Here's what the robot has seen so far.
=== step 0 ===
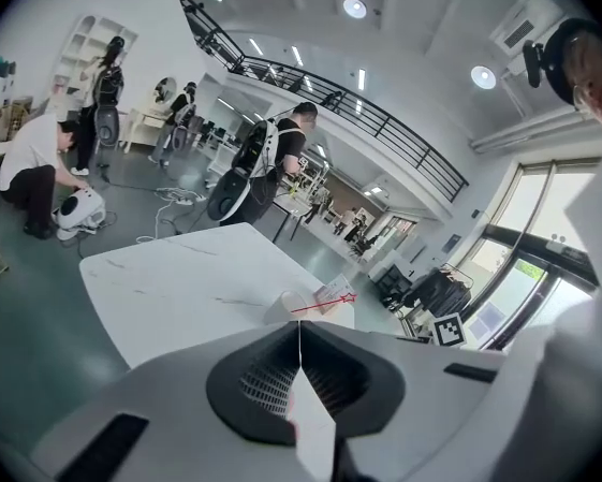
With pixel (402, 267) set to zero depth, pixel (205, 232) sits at -3.01 m.
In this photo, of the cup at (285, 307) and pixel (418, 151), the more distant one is pixel (418, 151).
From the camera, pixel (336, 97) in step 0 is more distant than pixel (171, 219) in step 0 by 1.91 m.
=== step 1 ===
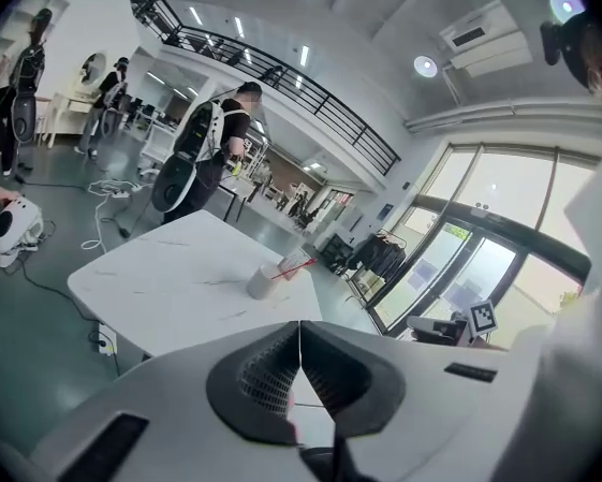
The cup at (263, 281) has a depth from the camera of 0.49 m.
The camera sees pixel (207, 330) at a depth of 0.31 m.
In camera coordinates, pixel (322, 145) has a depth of 3.59 m.
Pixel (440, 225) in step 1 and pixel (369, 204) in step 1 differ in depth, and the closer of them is pixel (440, 225) in step 1.
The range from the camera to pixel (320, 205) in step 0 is 4.97 m.
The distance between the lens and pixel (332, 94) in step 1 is 3.28 m.
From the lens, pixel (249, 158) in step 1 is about 3.73 m away.
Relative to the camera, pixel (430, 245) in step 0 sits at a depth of 3.34 m.
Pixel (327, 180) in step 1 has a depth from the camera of 5.47 m.
